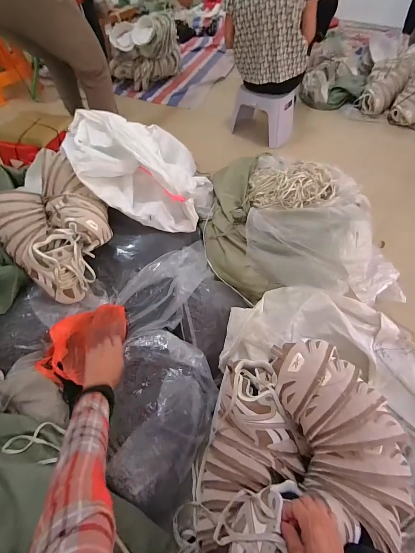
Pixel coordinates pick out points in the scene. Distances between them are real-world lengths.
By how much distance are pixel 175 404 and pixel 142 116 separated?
1.817m

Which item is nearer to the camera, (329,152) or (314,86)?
(314,86)

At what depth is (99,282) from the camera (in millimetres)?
906

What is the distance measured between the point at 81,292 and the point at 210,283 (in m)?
0.420

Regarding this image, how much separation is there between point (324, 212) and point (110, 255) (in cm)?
74.4

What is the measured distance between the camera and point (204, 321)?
838mm

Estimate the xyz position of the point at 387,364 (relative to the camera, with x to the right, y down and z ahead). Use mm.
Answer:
(567, 277, 846)

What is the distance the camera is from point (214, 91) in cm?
200.7

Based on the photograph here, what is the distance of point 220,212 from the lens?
106.2 cm

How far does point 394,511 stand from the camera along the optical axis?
1.514 ft

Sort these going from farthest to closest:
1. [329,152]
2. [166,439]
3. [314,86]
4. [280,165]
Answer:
[329,152]
[314,86]
[280,165]
[166,439]

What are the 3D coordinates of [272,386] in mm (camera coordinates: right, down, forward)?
(127, 216, 525)

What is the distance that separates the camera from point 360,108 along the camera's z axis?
172.9 centimetres

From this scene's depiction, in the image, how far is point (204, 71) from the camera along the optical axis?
216.6 cm

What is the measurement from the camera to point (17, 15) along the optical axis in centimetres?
99.2

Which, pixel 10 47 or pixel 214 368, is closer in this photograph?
pixel 214 368

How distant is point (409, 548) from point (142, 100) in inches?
98.41

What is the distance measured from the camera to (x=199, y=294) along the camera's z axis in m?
0.863

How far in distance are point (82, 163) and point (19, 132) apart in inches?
29.72

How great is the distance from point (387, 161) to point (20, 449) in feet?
7.637

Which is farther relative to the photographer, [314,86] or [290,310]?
[314,86]

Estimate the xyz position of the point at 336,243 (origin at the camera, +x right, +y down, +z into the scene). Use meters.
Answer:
(0.413, -0.107, 0.858)

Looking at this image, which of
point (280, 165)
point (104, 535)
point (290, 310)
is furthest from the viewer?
point (280, 165)
